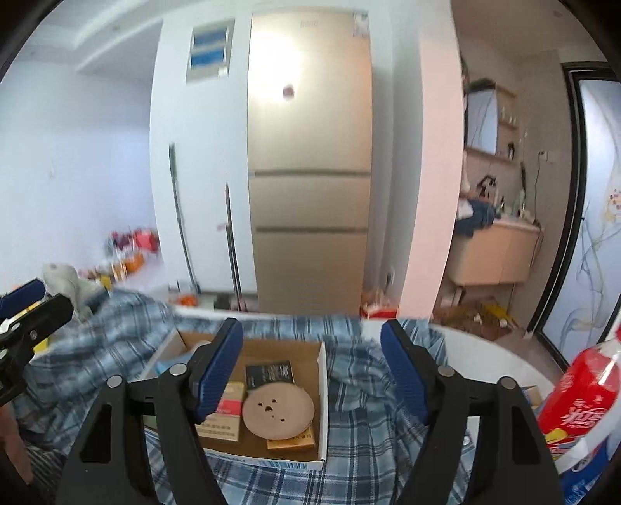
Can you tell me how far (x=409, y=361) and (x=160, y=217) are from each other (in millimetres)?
1925

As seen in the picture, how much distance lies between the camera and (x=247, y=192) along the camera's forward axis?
148.5 cm

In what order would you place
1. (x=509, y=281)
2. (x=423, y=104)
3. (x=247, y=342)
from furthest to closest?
(x=509, y=281), (x=423, y=104), (x=247, y=342)

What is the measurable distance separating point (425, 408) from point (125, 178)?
3533mm

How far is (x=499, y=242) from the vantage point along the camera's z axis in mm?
1069

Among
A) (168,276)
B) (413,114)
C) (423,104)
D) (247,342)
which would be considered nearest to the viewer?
(247,342)

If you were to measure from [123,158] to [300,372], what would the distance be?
11.200ft

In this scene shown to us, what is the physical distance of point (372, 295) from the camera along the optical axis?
1481 millimetres

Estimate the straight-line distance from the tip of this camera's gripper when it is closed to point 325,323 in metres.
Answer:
0.326

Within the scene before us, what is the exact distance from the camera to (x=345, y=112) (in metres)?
0.835

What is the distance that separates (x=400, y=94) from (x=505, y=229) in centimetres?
99.4

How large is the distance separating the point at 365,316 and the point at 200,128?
1584mm

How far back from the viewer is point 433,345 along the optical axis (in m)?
0.330

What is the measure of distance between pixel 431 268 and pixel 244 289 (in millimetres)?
1313

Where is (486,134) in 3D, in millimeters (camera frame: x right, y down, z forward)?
(1401, -993, 1307)

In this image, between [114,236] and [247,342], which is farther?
[114,236]

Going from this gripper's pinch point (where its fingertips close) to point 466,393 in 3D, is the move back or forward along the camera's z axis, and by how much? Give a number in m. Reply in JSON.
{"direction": "back", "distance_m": 0.073}

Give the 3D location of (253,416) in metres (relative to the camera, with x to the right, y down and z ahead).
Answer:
(-0.063, 0.177, 0.222)

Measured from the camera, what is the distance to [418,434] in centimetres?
19.0

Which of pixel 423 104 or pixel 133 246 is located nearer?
pixel 423 104

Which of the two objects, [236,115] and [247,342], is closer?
[247,342]

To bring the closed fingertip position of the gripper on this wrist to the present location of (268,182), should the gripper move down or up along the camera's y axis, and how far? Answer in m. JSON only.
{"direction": "up", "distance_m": 0.361}

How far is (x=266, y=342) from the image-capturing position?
1.107 feet

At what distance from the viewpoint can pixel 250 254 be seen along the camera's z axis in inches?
65.13

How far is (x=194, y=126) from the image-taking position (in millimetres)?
1297

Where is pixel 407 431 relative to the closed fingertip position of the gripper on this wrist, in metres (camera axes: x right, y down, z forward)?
(0.110, 0.158, 0.072)

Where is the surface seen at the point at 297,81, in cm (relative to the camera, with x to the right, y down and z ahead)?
(-4.9, -73.1, 78.2)
